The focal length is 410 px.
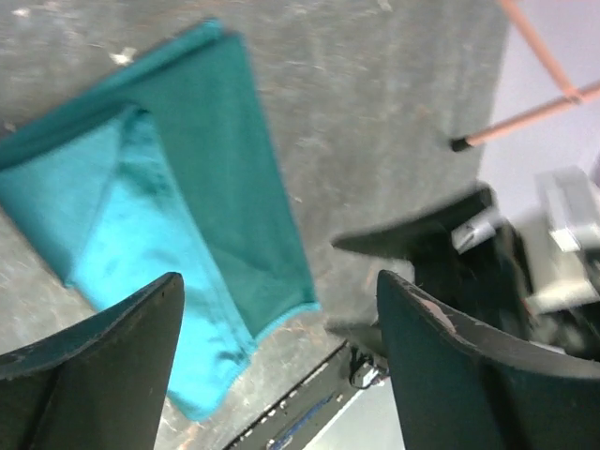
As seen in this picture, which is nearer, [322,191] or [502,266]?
[502,266]

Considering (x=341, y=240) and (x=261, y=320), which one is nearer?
(x=341, y=240)

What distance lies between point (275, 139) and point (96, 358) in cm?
24.4

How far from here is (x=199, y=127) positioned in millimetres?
245

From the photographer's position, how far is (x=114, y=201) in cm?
21.7

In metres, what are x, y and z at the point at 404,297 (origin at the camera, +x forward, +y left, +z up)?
(0.118, -0.030, -0.021)

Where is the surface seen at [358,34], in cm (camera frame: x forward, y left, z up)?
(34.0, -4.9, 15.9)

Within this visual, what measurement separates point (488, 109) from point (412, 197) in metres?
0.243

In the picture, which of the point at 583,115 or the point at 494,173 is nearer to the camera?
the point at 583,115

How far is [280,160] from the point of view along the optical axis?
1.036 feet

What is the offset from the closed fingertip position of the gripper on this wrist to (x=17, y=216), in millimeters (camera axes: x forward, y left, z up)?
(21, 115, 23)

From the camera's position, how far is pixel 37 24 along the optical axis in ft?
0.555

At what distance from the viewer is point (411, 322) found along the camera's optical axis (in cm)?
11.1

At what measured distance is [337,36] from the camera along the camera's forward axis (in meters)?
0.321

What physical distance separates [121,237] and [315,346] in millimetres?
288

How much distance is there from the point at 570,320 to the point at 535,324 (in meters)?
0.027

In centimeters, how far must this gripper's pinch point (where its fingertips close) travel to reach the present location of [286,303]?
22.2

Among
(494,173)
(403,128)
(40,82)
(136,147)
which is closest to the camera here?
(40,82)

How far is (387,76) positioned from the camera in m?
0.394

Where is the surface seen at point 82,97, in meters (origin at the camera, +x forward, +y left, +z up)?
(0.191, 0.106, 0.062)

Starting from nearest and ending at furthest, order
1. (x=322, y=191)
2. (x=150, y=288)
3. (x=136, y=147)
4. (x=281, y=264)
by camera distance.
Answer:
(x=150, y=288) < (x=136, y=147) < (x=281, y=264) < (x=322, y=191)

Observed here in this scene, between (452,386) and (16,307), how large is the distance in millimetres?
210

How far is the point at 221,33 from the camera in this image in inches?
9.41

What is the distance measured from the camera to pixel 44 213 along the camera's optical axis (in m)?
0.171

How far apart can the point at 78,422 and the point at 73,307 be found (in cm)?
17.5

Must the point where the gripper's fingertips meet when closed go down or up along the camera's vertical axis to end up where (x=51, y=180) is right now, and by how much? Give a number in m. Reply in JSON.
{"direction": "up", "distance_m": 0.038}

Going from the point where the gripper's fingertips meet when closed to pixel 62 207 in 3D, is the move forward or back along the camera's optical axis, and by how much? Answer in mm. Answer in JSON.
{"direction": "forward", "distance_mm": 26}
